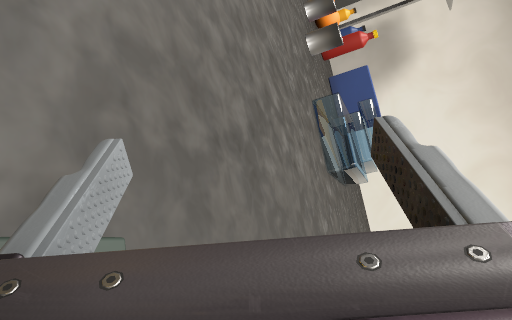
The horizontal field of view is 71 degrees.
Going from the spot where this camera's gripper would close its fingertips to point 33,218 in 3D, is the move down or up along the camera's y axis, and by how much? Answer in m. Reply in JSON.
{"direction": "down", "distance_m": 0.024}

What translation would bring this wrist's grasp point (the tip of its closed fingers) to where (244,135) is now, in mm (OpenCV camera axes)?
(-14, -30, 366)

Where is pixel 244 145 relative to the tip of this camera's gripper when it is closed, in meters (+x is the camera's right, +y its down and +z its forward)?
(-0.013, -0.015, 0.356)

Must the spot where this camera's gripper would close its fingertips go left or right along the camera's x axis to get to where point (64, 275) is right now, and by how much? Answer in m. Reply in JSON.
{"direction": "left", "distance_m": 0.036}

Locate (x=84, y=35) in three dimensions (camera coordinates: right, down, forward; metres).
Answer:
(-0.128, -0.093, 0.271)

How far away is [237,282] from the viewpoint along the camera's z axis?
0.223 feet

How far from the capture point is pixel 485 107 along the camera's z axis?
2622 mm

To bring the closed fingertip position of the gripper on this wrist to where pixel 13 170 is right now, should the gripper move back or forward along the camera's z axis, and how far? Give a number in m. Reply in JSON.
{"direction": "forward", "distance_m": 0.030}

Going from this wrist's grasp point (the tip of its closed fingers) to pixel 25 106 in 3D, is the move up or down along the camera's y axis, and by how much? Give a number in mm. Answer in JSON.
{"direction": "up", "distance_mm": 25}

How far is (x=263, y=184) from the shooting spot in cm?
55.3

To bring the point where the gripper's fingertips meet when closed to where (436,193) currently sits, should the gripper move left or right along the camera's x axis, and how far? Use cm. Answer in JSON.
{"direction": "right", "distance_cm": 5.7}

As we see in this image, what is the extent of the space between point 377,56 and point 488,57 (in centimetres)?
79.1

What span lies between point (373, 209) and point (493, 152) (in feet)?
3.00

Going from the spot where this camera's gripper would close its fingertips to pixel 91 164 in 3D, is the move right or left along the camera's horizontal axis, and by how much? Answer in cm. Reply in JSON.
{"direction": "left", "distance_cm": 6.1}

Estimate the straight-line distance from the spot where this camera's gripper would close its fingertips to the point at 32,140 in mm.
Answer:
134

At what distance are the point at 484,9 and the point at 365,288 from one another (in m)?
3.40

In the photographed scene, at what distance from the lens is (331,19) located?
73.20 inches

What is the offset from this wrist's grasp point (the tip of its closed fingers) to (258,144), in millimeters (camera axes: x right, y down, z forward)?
(7, -19, 414)

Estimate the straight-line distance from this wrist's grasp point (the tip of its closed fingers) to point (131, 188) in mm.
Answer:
148

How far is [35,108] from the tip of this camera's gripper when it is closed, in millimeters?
141
